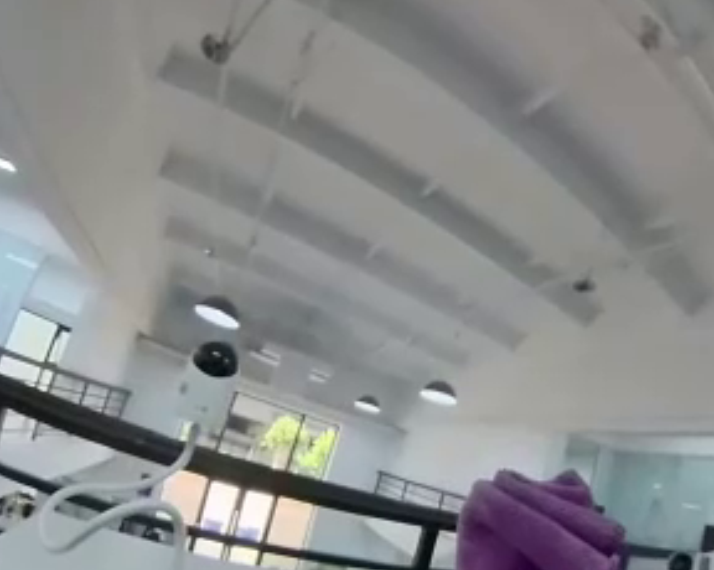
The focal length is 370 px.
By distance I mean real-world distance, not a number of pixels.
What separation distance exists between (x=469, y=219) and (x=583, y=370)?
2.608 metres

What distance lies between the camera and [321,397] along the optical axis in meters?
7.326

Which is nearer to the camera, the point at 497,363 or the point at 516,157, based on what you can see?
the point at 516,157

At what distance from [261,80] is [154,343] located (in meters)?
5.402

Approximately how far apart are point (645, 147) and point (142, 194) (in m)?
5.452

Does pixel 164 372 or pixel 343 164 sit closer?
pixel 343 164

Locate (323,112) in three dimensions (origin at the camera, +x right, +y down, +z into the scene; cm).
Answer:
(-34.6, -161.1, 363.2)

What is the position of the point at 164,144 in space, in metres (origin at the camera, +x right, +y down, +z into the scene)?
(-2.321, -1.751, 4.619)

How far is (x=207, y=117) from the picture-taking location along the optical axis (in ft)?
13.243

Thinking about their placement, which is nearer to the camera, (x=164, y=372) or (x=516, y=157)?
(x=516, y=157)

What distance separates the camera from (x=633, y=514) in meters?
3.755

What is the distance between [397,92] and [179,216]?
387.7 cm

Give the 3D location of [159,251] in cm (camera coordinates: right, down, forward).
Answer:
(-318.0, -64.7, 620.0)

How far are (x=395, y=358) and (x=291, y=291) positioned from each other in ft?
7.817

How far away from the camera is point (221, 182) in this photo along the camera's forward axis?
16.159 ft

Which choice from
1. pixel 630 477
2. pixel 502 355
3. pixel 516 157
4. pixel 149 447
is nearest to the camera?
pixel 149 447

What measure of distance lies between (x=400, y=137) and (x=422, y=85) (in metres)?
0.654

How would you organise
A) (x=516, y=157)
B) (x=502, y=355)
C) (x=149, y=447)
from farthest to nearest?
1. (x=502, y=355)
2. (x=516, y=157)
3. (x=149, y=447)

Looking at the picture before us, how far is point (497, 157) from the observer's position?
3224mm

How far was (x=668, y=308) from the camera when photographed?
3.471 m

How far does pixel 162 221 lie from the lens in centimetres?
571.8

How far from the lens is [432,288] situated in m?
5.420

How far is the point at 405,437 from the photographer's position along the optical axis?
7.601 meters
